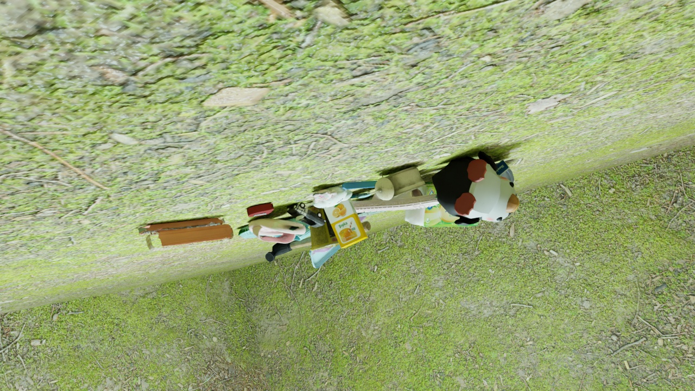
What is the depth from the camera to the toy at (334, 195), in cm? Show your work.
Edges: (313, 203), (352, 192)
Physical size across the view ≈ 8.3 cm
Size in the image = √((352 - 313)² + (203 - 192)²) = 41 px
Focal length ≈ 500 px
Distance = focal length × physical size / size in the image = 500 × 8.3 / 41 = 101.2 cm
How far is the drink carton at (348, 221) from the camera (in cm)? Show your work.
Edges: (337, 204), (354, 243)
Physical size across the view ≈ 9.6 cm
Size in the image = √((354 - 337)² + (243 - 204)²) = 43 px
Distance = focal length × physical size / size in the image = 500 × 9.6 / 43 = 111.6 cm
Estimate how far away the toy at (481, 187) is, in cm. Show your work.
Edges: (451, 160), (501, 220)
Physical size across the view ≈ 17.0 cm
Size in the image = √((501 - 451)² + (220 - 160)²) = 78 px
Distance = focal length × physical size / size in the image = 500 × 17.0 / 78 = 109.0 cm
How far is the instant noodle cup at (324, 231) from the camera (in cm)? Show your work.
Edges: (313, 206), (315, 249)
Physical size across the view ≈ 10.8 cm
Size in the image = √((315 - 313)² + (249 - 206)²) = 43 px
Distance = focal length × physical size / size in the image = 500 × 10.8 / 43 = 125.6 cm
